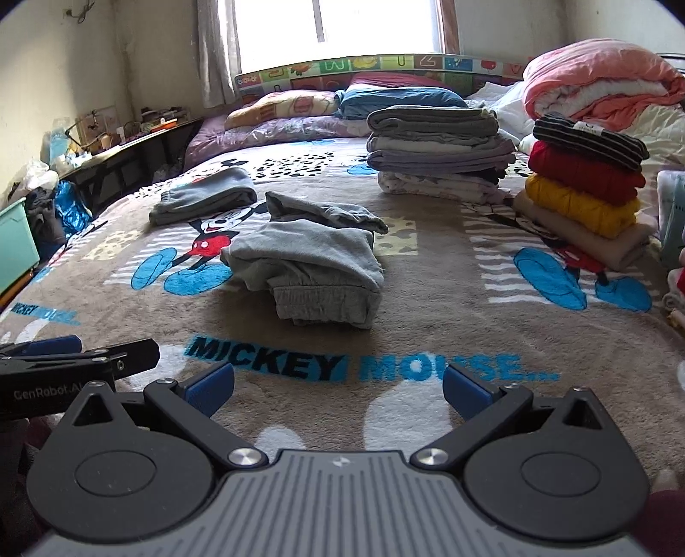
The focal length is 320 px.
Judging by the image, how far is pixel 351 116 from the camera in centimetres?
122.6

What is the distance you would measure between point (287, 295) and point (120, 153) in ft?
7.271

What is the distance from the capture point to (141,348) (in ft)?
0.511

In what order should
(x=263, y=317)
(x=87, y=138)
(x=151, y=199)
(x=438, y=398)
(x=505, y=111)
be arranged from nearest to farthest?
(x=438, y=398) → (x=263, y=317) → (x=151, y=199) → (x=505, y=111) → (x=87, y=138)

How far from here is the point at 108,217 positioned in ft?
2.606

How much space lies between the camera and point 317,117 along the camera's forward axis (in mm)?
1288

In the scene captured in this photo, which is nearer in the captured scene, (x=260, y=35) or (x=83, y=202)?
(x=83, y=202)

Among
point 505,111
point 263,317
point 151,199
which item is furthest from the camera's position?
point 505,111

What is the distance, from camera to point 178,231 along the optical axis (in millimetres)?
595

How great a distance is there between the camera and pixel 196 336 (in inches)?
12.92

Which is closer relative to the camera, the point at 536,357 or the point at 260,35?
the point at 536,357

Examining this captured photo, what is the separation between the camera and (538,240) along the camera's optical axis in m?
0.424

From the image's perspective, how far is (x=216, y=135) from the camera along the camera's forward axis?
4.733 ft

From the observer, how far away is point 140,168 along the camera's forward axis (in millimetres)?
1898

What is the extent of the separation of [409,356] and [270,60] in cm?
196.0

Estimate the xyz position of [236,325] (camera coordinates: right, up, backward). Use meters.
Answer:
(-0.114, -0.040, -0.337)

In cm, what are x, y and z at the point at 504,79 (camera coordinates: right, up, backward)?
(90.5, 115.5, -129.8)

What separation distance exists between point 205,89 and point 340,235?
1796 millimetres

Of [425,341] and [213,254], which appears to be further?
[213,254]

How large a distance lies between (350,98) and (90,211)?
4.412 feet

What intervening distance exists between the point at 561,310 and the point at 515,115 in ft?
3.576

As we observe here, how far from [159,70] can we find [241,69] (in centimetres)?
61.8

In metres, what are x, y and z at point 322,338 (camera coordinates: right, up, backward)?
(-0.018, -0.048, -0.312)
